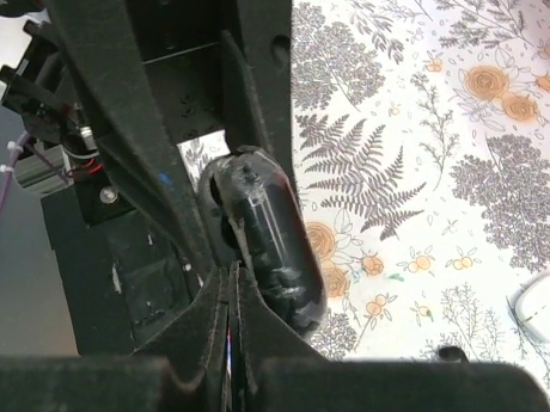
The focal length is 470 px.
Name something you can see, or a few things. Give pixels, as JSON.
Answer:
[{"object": "tiny black earbud", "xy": [450, 352]}]

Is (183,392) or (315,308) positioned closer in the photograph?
(183,392)

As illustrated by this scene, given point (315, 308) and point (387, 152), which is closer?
point (315, 308)

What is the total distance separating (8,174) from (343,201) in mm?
369

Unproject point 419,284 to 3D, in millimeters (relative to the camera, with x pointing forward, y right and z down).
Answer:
(422, 126, 69)

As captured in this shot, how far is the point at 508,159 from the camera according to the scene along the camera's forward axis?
45.4 cm

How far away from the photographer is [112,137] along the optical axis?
0.174 metres

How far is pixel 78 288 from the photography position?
451mm

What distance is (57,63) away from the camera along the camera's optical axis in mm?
381

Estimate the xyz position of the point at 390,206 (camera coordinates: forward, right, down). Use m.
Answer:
(0.450, 0.107, 0.000)

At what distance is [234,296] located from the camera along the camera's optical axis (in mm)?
114

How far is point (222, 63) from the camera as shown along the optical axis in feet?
0.562

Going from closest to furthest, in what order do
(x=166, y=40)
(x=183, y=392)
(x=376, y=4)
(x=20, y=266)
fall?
(x=183, y=392) → (x=166, y=40) → (x=20, y=266) → (x=376, y=4)

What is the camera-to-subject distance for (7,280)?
1.517 ft

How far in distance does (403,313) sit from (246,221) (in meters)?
0.310

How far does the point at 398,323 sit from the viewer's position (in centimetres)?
41.2

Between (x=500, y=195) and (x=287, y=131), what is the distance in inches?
13.52

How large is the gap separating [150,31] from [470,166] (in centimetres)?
37.5
